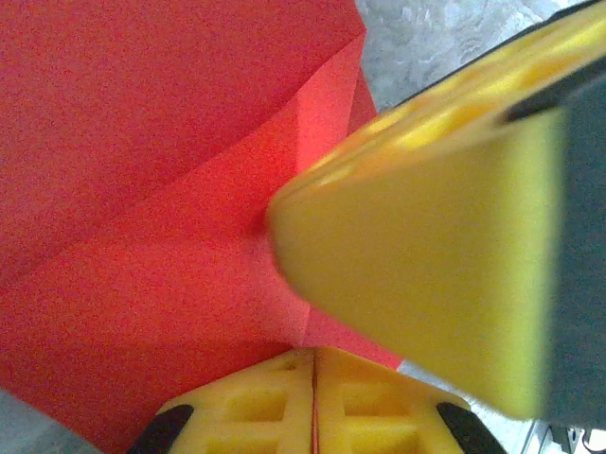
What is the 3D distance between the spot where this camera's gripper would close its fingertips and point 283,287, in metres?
0.023

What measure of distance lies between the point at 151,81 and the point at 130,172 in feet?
0.055

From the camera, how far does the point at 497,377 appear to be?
0.136 feet

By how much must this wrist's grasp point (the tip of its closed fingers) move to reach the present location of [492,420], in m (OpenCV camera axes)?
(0.092, 0.062, 0.093)

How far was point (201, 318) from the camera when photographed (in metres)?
0.075

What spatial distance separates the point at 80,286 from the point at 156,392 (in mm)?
25

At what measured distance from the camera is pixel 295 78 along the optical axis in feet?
0.292

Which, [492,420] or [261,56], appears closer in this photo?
[261,56]

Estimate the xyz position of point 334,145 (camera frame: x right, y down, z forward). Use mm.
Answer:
(7, -22, 97)

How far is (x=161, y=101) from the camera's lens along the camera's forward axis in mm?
67

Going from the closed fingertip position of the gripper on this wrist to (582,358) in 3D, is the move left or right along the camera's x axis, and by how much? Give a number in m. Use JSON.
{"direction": "right", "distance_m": 0.028}

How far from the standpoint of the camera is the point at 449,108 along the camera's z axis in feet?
0.168

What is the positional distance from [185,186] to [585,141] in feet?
0.205

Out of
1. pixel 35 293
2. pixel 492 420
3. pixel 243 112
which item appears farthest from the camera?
pixel 492 420

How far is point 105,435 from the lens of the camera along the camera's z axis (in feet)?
0.216

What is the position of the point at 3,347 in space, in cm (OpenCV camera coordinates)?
(-4.4, 1.7, 5.3)

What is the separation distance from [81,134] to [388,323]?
56 mm

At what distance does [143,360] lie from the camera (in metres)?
0.069

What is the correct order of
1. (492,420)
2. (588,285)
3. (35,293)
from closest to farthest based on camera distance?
1. (588,285)
2. (35,293)
3. (492,420)

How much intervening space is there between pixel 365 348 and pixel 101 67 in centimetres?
9.5

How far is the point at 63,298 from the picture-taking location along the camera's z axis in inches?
2.38

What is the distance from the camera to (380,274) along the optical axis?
47 mm

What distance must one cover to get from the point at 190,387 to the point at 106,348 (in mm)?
18

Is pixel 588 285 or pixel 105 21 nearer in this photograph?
pixel 588 285

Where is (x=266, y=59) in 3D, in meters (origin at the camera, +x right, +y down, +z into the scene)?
(-0.009, -0.038, 0.083)

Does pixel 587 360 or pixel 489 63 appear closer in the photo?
pixel 587 360

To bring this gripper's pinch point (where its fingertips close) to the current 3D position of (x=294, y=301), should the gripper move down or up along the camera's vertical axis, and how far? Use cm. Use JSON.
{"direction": "up", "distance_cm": 1.7}
